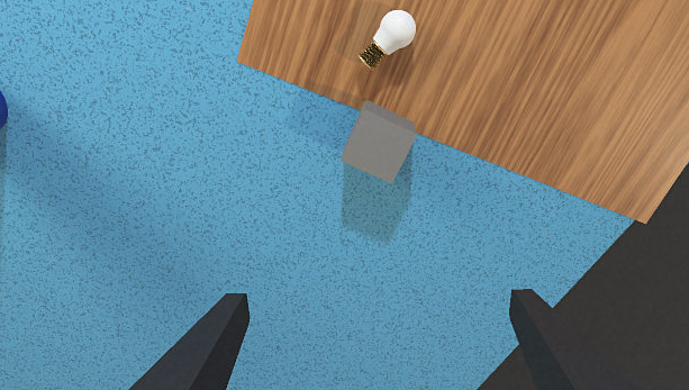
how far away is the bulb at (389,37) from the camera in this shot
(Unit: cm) roughly 26.9 cm
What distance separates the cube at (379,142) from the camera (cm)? roughly 27.7 cm
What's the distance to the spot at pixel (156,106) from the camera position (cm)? roughly 31.7 cm
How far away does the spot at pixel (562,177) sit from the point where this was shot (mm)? roughly 313 mm
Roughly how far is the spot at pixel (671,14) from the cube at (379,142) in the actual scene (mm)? roughly 203 mm
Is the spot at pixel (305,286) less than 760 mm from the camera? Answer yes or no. yes
